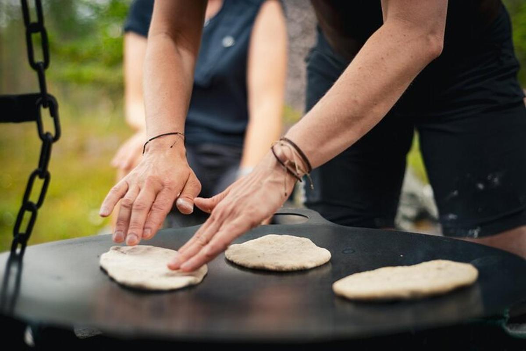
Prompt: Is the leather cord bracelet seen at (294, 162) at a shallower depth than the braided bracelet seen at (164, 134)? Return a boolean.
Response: True

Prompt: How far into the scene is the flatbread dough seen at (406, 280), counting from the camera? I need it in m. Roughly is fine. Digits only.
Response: 1.06

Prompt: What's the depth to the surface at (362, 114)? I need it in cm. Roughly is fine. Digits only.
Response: 115

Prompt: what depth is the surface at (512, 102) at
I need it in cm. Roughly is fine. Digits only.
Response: 143

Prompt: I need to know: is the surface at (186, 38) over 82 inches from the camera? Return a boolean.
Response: False

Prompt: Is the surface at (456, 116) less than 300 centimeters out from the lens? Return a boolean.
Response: True

